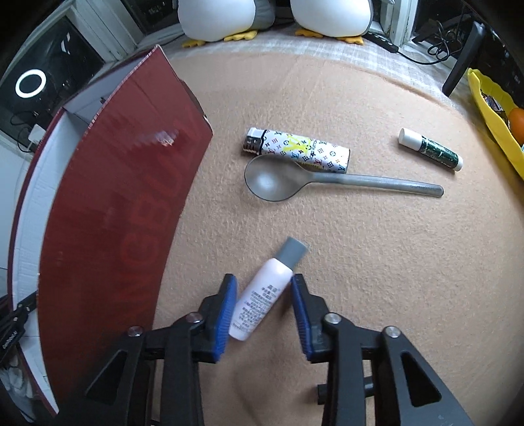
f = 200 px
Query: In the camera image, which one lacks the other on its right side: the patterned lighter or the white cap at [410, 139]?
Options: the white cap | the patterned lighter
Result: the white cap
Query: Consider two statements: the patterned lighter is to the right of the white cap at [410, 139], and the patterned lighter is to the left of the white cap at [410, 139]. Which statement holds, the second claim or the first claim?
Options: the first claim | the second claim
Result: the second claim
